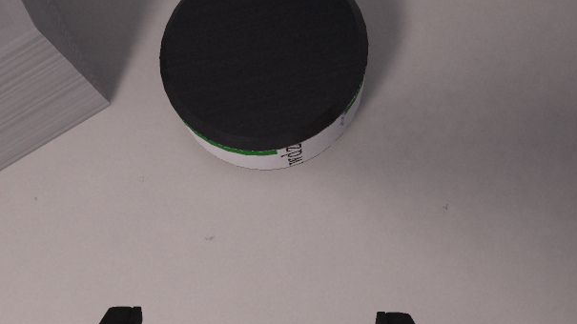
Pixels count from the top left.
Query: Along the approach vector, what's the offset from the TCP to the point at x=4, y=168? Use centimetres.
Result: 12.4 centimetres
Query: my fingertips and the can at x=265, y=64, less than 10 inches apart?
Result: yes
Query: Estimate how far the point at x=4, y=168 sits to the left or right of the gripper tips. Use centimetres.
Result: 12.3 centimetres to the left
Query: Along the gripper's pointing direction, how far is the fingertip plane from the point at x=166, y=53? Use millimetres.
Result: 112 millimetres
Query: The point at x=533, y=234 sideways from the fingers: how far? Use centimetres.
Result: 11.2 centimetres to the right
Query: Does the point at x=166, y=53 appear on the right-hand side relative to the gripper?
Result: no
